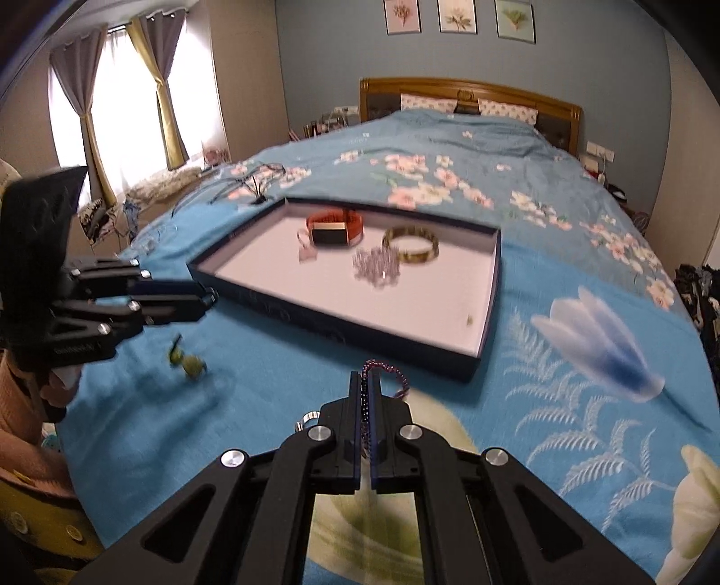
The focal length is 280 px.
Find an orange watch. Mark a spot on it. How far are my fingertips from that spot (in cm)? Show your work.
Where the fingertips would meet: pixel (363, 388), depth ≈ 12.9 cm
Orange watch: pixel (331, 226), depth ≈ 29.7 cm
Forward = object depth - fingertip depth = 29.7 - 12.9 = 16.8 cm
Right of the fingertips ≈ -3.4 cm
Down from the fingertips ≈ -13.1 cm
Distance = sqrt(forward^2 + right^2 + down^2) = sqrt(16.8^2 + (-3.4)^2 + (-13.1)^2) = 21.6 cm
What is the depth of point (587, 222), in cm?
56.4
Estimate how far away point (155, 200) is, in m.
1.552
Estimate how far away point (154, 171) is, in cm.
173.9
